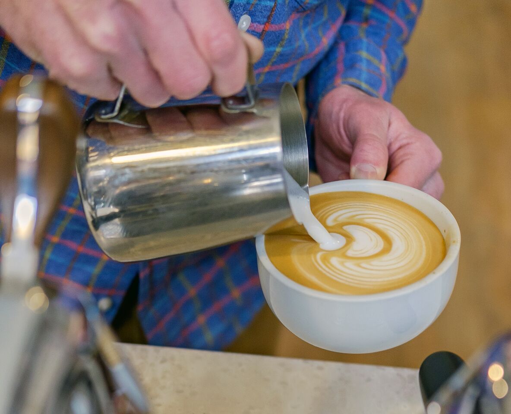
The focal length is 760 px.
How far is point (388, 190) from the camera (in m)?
0.479
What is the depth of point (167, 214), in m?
0.388
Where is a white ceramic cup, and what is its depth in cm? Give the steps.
Location: (372, 308)
Edge pixels: (286, 327), (459, 241)
Size in the image = √((459 − 286)² + (327 − 241)²) = 193 px
Actual size ≈ 10.3 cm
Depth = focal length × actual size ÷ size in the image = 760 × 10.3 ÷ 193 = 40.6 cm
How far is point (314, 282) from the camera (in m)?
0.421
